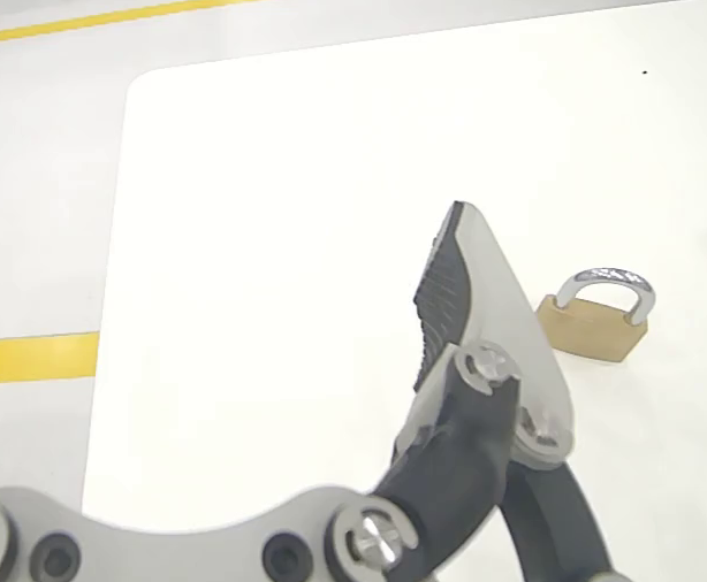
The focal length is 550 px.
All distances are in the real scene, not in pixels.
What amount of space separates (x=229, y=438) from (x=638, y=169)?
31.5 centimetres

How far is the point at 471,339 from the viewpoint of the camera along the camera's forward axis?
0.332ft

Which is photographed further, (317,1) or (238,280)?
(317,1)

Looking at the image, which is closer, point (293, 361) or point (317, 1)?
point (293, 361)

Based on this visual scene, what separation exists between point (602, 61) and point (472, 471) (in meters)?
0.48

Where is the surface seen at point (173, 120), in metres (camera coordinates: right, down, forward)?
(-0.143, -0.139, 0.426)

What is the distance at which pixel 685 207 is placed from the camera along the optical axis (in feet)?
1.29

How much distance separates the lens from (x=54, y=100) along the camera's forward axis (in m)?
1.54

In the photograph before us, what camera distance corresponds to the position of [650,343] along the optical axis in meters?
0.34

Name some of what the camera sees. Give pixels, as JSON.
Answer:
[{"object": "curved silvery shackle", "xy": [610, 286]}]

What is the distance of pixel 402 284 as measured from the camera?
0.35 meters

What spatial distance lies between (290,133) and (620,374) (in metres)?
0.25

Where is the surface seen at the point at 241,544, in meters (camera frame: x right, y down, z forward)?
(-0.013, 0.028, 0.066)

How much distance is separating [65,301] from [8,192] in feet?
1.46

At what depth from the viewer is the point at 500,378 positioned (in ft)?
0.30

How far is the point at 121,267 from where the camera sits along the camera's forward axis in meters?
0.35

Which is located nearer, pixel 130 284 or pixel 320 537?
pixel 320 537

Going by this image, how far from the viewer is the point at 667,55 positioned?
19.06 inches
